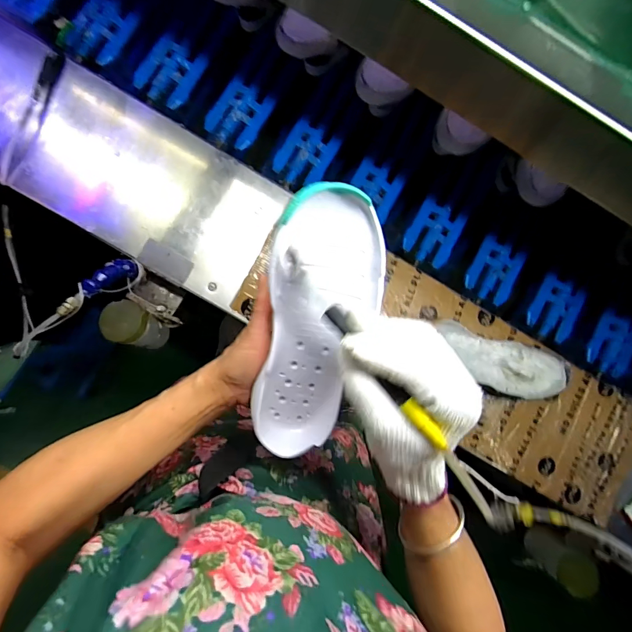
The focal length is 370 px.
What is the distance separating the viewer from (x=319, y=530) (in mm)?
252

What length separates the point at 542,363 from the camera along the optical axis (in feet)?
2.112

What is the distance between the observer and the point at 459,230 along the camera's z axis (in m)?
0.722

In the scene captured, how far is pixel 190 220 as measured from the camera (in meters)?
0.648

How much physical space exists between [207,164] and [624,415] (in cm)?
88.5

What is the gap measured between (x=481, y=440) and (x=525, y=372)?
0.484 ft

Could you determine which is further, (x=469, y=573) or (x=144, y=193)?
(x=144, y=193)

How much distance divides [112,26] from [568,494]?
3.851 feet

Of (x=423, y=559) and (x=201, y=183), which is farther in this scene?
(x=201, y=183)

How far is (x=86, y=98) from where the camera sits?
62.4 centimetres

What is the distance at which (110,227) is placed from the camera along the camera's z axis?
62.4 centimetres

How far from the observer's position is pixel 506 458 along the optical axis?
0.672m

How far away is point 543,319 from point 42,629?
2.728 feet

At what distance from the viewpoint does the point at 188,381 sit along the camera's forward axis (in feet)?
1.119

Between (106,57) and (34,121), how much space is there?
0.175m

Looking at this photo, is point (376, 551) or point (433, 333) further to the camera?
point (376, 551)

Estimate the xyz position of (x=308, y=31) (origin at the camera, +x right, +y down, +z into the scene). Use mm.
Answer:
(-11, -424, 559)

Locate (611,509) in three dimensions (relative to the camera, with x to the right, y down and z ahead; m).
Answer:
(0.540, 0.354, 0.685)

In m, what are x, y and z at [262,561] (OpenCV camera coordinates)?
(-0.028, 0.130, 0.198)

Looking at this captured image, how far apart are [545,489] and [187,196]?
2.714ft

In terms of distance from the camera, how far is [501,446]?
0.675 meters

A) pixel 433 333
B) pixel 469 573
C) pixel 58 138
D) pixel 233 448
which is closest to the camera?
pixel 433 333

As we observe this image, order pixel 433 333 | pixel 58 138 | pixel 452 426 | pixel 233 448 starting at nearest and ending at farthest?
1. pixel 452 426
2. pixel 433 333
3. pixel 233 448
4. pixel 58 138
